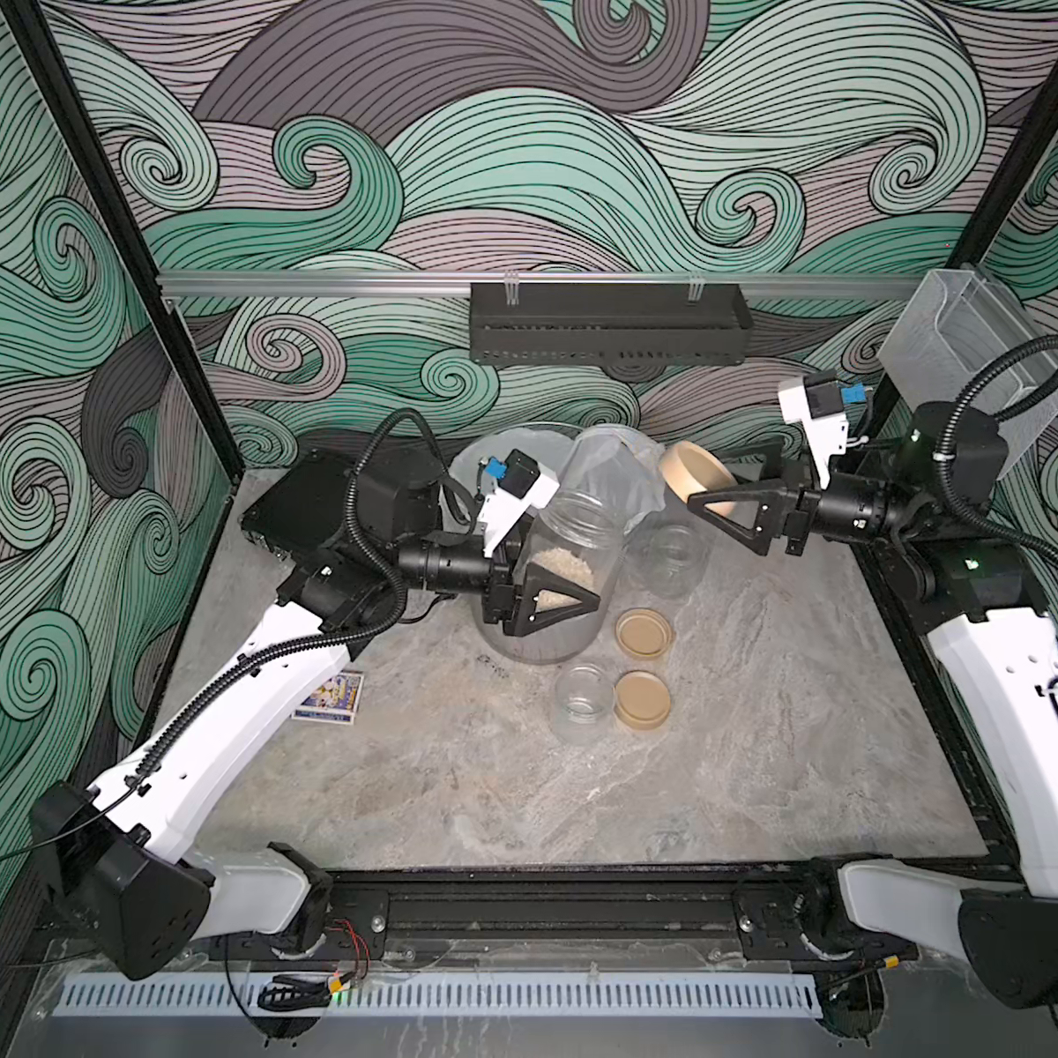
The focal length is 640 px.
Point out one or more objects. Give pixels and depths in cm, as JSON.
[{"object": "clear plastic rice jar", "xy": [674, 559], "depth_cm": 99.5}]
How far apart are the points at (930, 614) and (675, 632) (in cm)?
53.0
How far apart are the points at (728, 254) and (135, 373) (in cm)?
90.5
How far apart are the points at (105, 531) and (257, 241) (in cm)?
47.0
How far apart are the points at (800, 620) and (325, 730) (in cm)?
74.9
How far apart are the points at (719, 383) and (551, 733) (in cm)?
66.9
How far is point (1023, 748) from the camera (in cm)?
42.0
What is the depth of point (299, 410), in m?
1.178
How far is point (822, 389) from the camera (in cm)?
51.2
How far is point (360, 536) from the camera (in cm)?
52.9
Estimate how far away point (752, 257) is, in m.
0.960
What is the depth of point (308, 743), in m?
0.895
